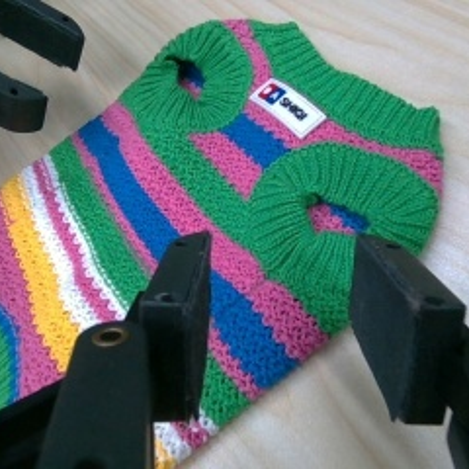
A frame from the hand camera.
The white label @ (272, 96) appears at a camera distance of 0.183 meters.
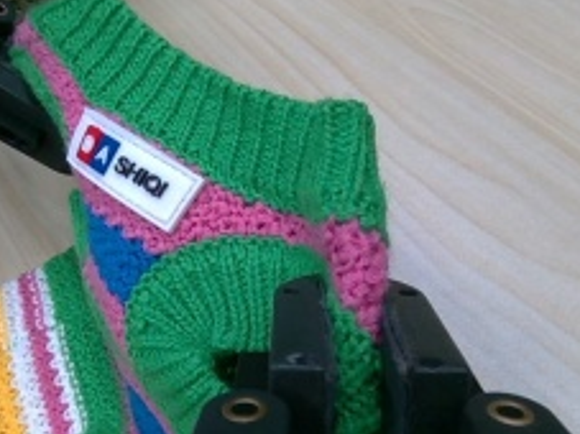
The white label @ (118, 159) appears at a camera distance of 0.148 meters.
